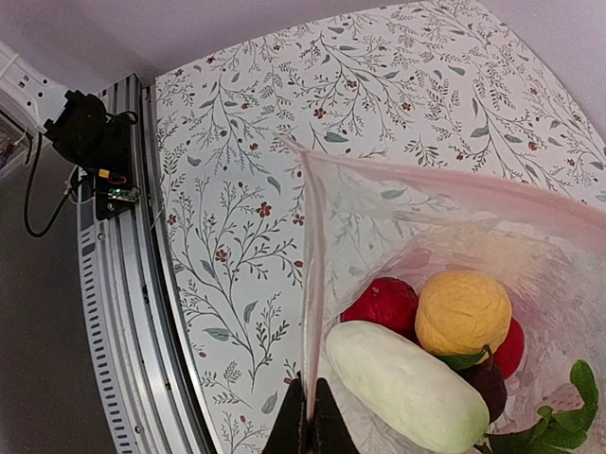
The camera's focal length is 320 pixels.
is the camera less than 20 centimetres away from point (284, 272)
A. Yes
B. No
B

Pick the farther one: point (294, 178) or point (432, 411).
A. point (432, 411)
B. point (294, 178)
B

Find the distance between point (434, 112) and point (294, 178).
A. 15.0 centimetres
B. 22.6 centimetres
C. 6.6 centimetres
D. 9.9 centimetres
B

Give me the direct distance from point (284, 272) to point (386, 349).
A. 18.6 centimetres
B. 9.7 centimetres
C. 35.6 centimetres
A

